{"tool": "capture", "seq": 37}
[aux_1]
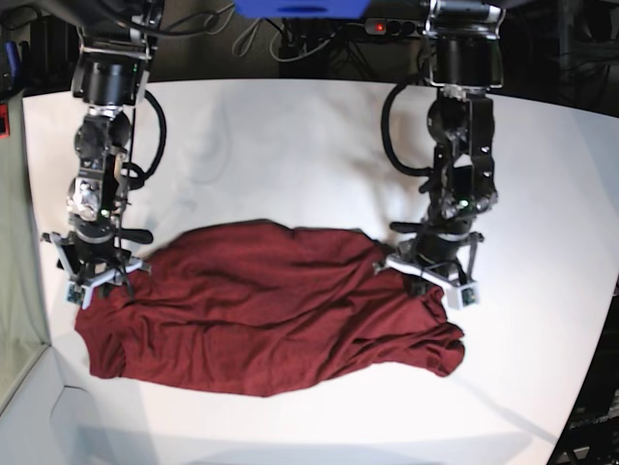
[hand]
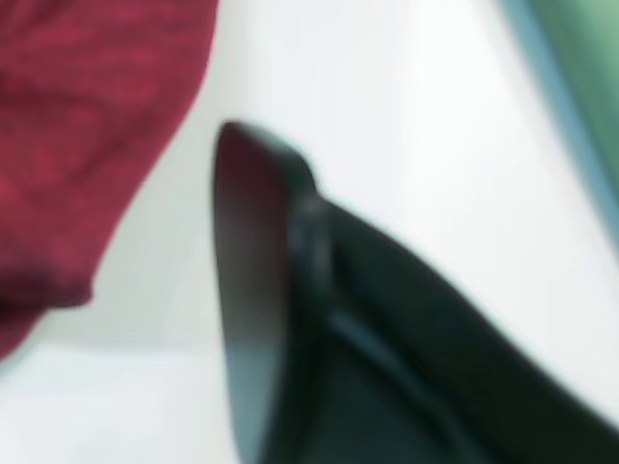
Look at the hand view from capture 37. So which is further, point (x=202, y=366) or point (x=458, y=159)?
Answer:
Point (x=458, y=159).
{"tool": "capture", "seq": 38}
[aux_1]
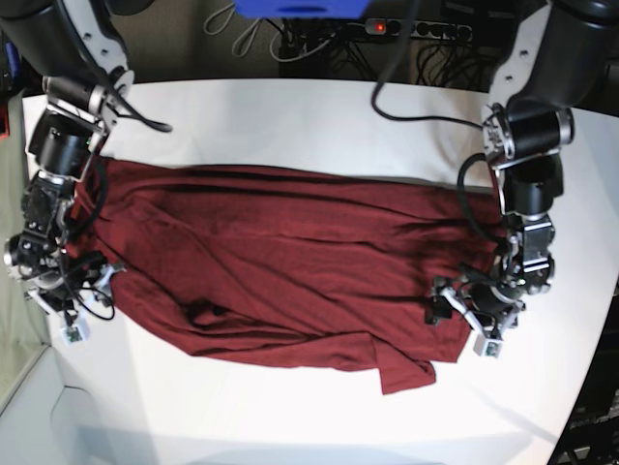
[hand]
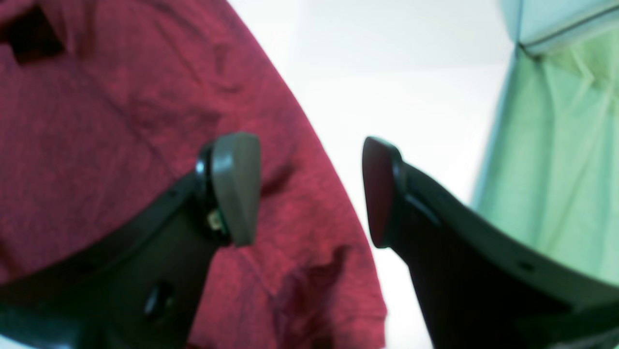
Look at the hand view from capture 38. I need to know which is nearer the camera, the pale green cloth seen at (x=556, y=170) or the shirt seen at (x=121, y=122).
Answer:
The shirt.
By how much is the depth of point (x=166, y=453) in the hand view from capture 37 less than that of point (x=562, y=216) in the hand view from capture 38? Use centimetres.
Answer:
4.3 cm.
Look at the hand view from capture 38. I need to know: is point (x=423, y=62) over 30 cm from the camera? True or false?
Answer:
False.
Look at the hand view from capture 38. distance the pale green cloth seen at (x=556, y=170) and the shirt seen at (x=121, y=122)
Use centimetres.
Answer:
31.3 cm.
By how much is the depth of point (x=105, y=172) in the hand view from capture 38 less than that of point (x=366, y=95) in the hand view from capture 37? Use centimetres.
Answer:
6.7 cm.
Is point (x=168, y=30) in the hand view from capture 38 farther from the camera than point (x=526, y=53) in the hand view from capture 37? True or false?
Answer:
False.
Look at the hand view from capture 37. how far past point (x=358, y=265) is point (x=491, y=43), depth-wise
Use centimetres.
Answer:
15.2 cm.
